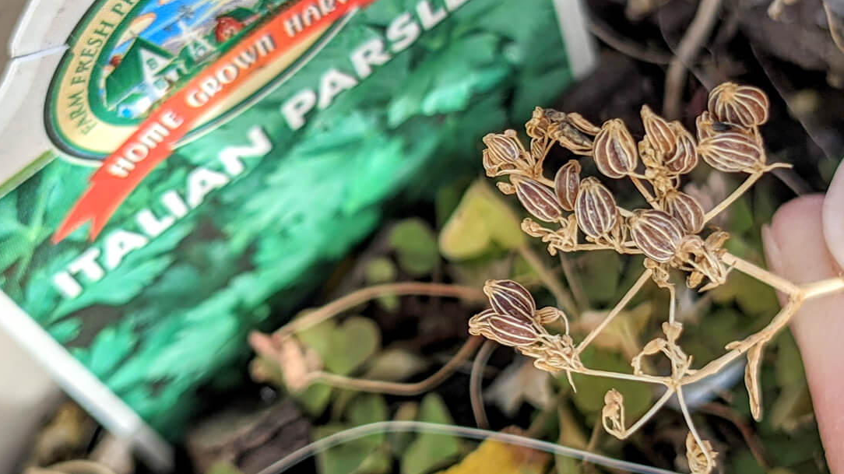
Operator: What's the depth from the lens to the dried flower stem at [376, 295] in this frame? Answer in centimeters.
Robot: 8.9cm.
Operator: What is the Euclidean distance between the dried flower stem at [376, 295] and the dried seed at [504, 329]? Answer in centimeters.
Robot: 2.6cm.
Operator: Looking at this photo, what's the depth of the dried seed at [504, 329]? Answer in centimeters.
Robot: 6.3cm.
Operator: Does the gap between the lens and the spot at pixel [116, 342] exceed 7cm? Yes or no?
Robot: Yes.
